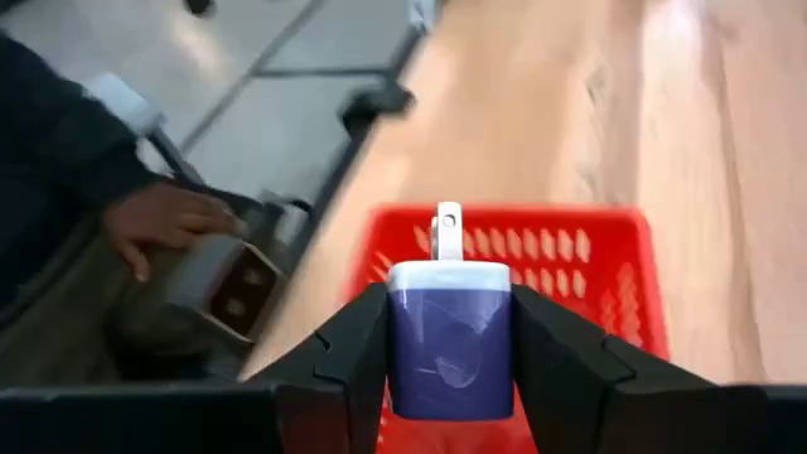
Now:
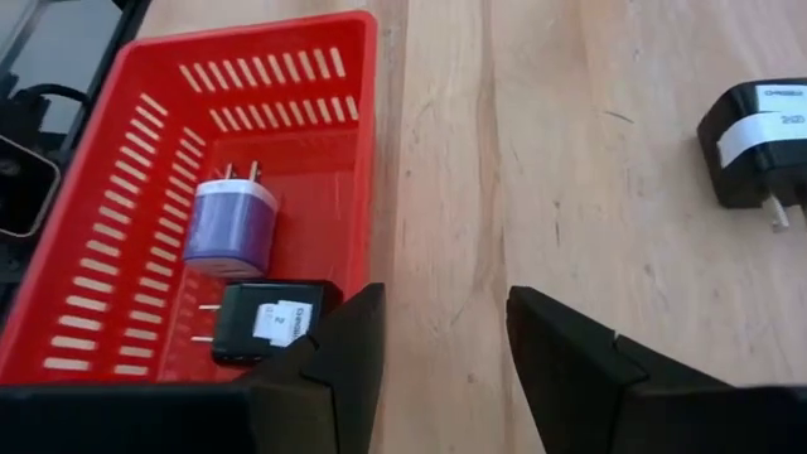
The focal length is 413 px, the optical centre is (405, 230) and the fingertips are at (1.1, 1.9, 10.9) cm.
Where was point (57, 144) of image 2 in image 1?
[280, 251]
